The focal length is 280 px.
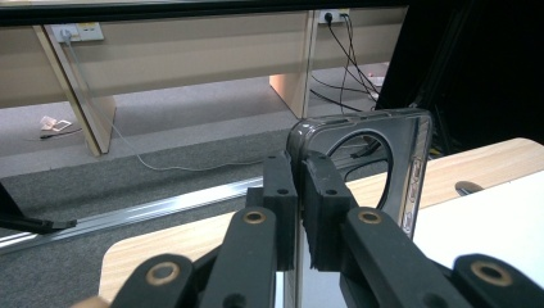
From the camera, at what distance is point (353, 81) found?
2240 millimetres

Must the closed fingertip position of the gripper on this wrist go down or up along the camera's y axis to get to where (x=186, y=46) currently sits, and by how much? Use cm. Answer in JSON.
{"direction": "up", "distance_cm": 52.1}

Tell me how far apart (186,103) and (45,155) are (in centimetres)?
86.7

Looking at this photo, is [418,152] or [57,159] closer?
[418,152]

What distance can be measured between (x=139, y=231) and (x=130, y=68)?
2.460 feet

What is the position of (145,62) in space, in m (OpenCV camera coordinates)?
(-0.595, -0.435, 1.310)

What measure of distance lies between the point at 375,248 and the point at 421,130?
0.115 m

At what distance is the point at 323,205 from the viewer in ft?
0.258

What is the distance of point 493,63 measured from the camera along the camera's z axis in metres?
1.093

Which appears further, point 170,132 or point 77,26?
point 170,132

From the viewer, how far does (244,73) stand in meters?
1.518

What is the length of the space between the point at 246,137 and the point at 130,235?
80.5cm

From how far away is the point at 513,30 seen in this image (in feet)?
3.290

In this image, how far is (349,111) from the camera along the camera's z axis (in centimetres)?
189.7

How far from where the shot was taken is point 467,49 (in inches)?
46.30

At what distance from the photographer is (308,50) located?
152.7 centimetres

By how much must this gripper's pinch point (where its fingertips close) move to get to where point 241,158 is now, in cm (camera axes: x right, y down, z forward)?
(-16.9, 1.6, 139.5)

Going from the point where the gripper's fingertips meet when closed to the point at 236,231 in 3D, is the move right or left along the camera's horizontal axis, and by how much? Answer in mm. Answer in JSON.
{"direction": "left", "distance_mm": 18}

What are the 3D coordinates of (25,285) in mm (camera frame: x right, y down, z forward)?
(-845, 451, 950)

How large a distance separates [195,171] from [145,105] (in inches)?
32.22

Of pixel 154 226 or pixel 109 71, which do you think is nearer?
pixel 154 226

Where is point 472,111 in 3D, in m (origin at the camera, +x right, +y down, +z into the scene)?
(0.891, -0.191, 1.221)

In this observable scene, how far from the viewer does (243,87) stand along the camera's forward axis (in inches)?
84.84

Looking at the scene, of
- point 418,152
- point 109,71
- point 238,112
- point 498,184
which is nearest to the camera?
point 418,152

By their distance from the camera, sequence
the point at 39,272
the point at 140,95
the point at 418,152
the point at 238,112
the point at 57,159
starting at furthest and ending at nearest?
the point at 140,95 → the point at 238,112 → the point at 57,159 → the point at 39,272 → the point at 418,152

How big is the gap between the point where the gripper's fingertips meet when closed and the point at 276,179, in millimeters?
25

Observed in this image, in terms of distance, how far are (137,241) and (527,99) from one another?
131.8cm
